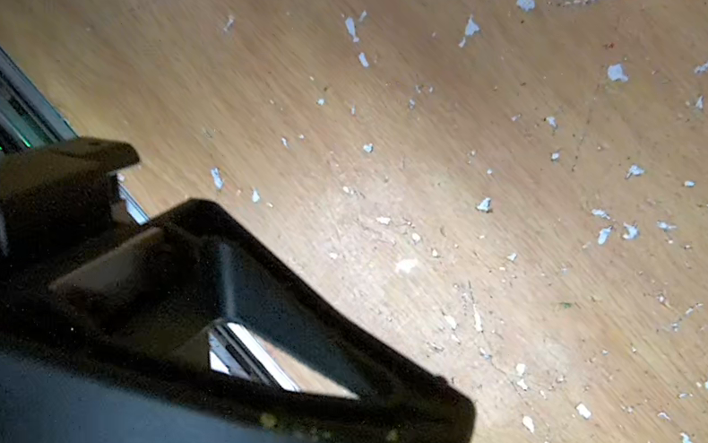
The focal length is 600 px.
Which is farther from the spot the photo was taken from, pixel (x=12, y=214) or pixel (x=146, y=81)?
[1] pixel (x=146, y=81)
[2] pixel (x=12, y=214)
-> [1]
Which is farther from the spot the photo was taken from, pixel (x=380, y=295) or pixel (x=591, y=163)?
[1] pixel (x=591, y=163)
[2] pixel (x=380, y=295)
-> [2]
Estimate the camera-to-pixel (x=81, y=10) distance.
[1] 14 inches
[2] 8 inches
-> [1]
